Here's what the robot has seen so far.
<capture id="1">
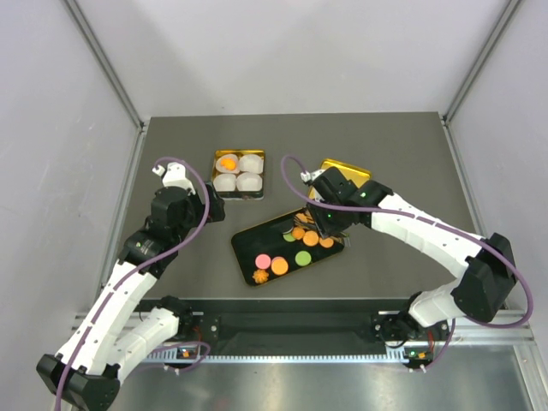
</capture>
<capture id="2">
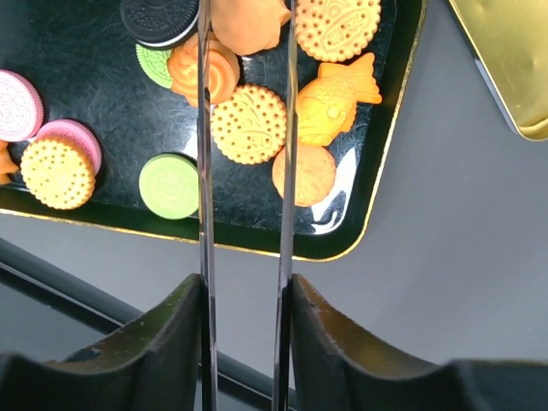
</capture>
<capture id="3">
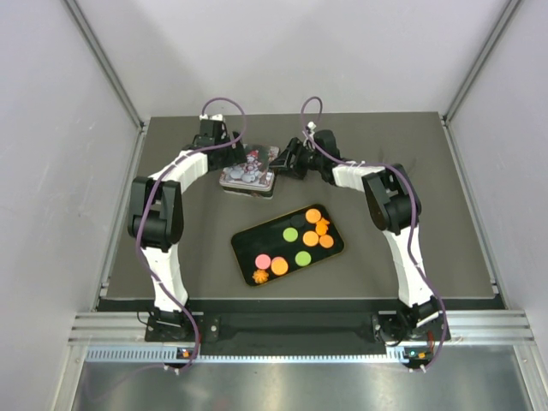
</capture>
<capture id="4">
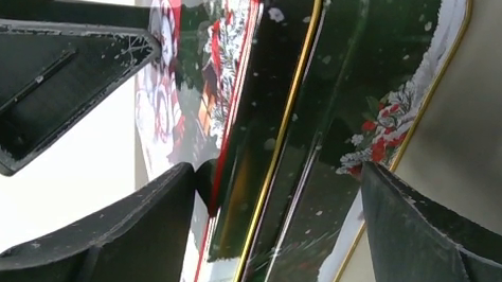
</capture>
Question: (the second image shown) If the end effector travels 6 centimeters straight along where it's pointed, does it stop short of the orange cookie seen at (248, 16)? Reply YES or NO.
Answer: YES

